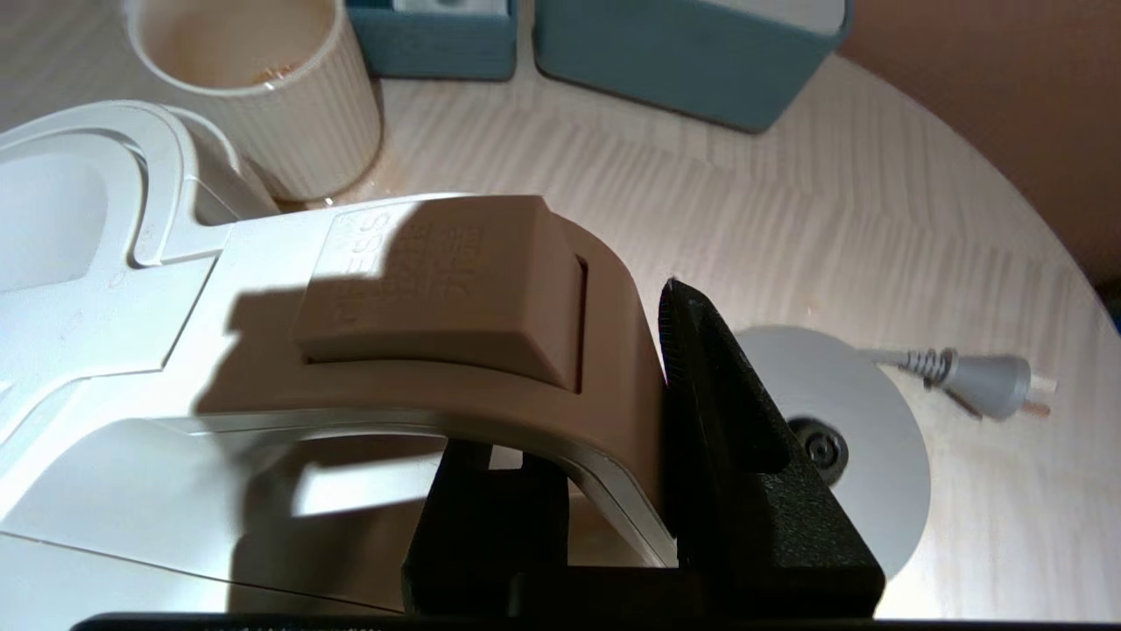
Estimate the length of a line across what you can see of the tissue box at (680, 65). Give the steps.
Actual span: about 16.4 cm
Edges: (538, 65), (818, 65)
Apparent span = 818 - 538 = 280 px
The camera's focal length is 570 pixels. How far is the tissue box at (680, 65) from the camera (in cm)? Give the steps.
Depth = focal length * actual span / apparent span = 570 * 16.4 / 280 = 33.4 cm
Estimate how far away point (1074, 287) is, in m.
0.359
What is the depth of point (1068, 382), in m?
0.337
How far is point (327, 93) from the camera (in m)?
0.276
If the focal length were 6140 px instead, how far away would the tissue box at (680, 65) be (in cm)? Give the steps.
Depth = focal length * actual span / apparent span = 6140 * 16.4 / 280 = 359.6 cm
